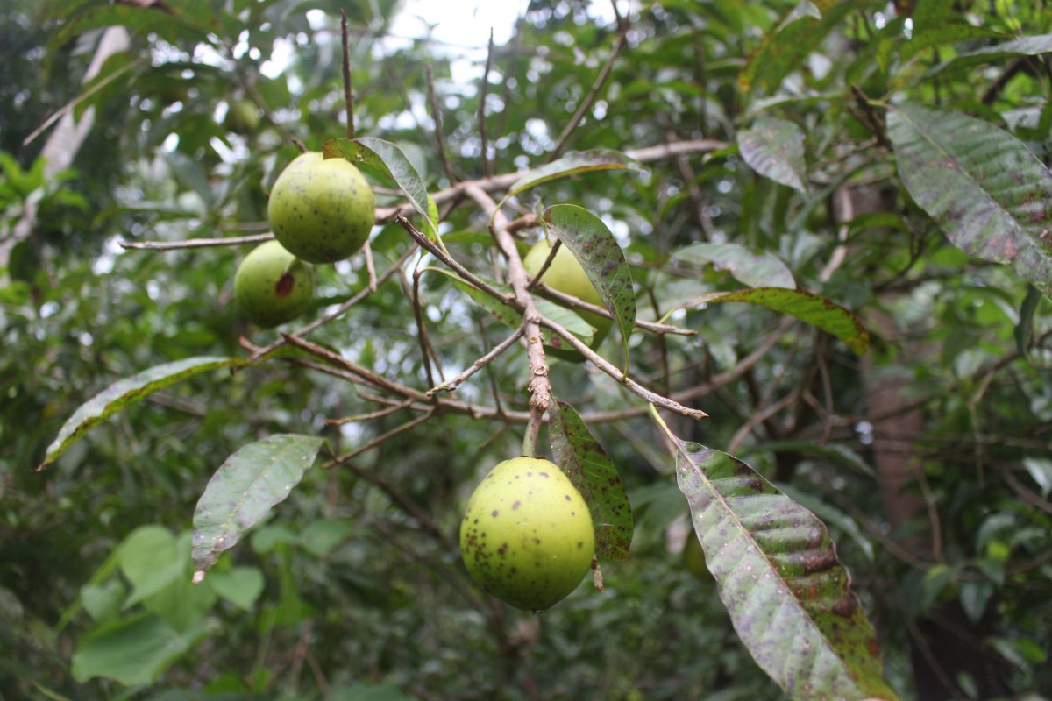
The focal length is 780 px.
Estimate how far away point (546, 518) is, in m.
0.26
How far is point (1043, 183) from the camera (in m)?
0.33
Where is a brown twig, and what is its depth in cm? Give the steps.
Position in the image: (335, 311)
Endpoints: (251, 362), (415, 251)
Size in pixels = √((415 − 251)² + (362 − 251)²) = 198 px
Real size ≈ 9.3 cm
Depth = focal length × real size / size in pixels = 780 × 9.3 / 198 = 36.6 cm
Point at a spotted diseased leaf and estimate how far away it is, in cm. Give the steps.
Position in the image: (130, 396)
Endpoints: (37, 468), (238, 358)
Size in pixels = √((238 − 37)² + (468 − 358)²) = 229 px
Real size ≈ 10.2 cm
Depth = focal length × real size / size in pixels = 780 × 10.2 / 229 = 34.7 cm
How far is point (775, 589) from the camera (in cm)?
24.3
